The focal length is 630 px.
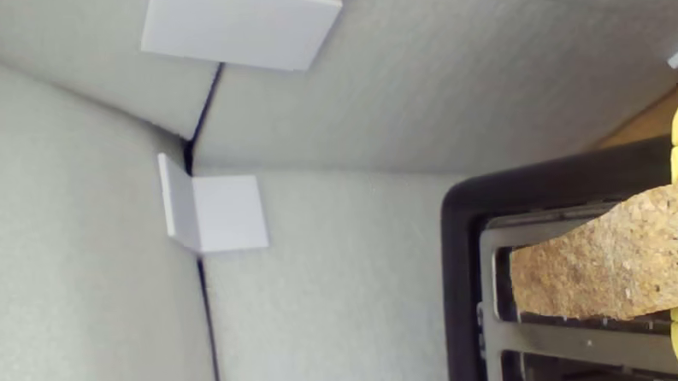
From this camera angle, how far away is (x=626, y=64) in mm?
594

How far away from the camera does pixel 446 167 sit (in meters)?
0.714

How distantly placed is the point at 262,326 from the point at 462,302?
0.586 feet

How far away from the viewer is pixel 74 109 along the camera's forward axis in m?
0.483

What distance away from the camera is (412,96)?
57.8cm

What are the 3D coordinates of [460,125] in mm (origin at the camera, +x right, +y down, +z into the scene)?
(120, -65, 638)

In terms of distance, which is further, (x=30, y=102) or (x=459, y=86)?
(x=459, y=86)

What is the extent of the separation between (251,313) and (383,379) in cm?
13.5

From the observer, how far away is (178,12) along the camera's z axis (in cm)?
42.9

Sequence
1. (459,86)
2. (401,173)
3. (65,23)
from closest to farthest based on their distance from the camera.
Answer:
1. (65,23)
2. (459,86)
3. (401,173)

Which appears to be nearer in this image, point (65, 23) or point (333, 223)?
point (65, 23)

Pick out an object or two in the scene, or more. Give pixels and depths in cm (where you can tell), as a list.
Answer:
- toaster [468, 329]: 49.0 cm
- bread [656, 261]

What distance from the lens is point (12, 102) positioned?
429mm

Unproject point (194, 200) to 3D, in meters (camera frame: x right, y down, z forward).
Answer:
(-0.137, 0.009, 0.598)

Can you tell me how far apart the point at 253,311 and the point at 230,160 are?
0.155 meters

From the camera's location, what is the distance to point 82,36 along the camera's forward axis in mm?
439

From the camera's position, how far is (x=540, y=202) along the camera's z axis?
44.0cm

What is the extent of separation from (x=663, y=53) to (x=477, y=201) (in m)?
0.240
